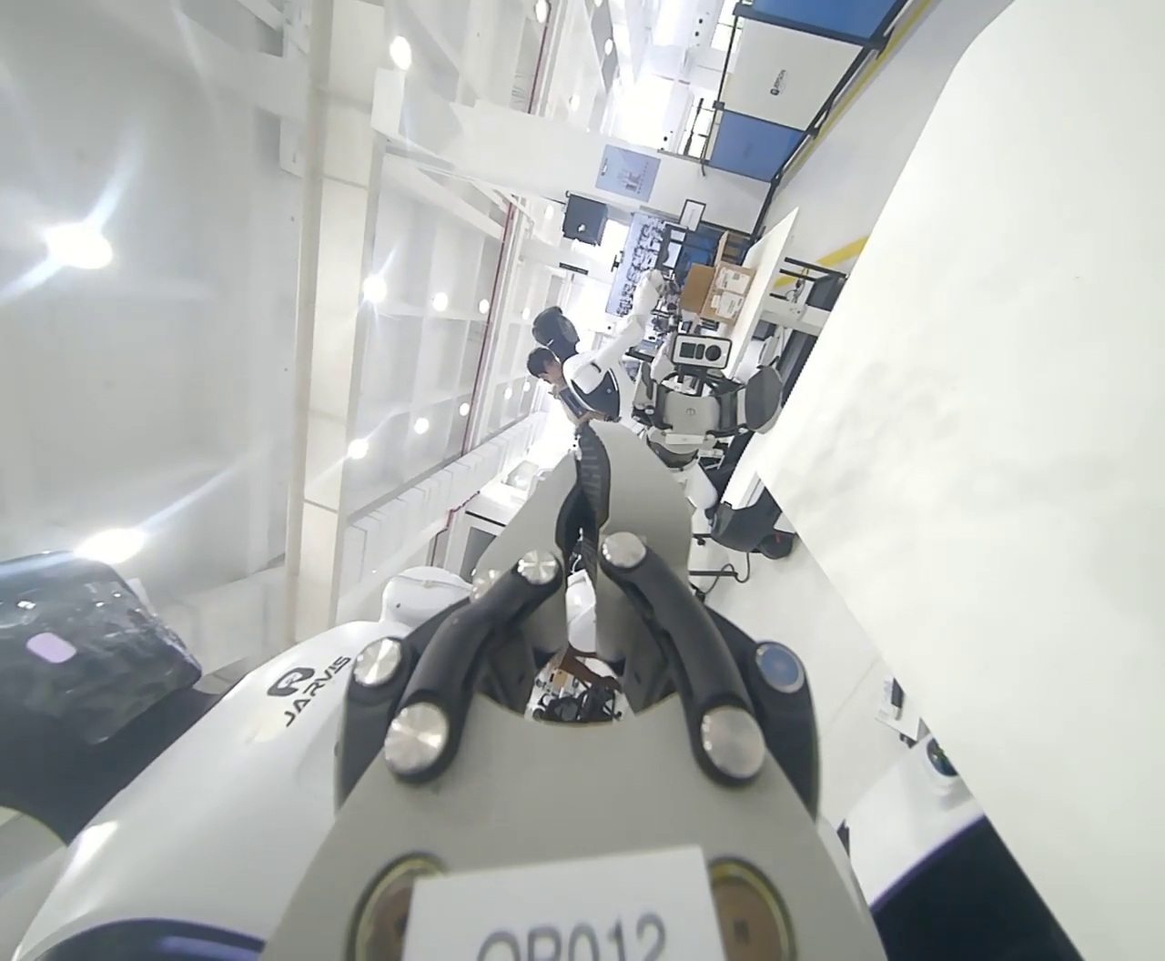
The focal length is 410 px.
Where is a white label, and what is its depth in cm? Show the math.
Location: (621, 905)
Endpoints: (410, 904), (713, 904)
Apparent span = 713 - 410 = 303 px
Actual span ≈ 3.2 cm
Distance = focal length × actual span / apparent span = 410 × 3.2 / 303 = 4.3 cm
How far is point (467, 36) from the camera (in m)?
3.229
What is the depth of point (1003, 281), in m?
0.300
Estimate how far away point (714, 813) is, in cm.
5.1
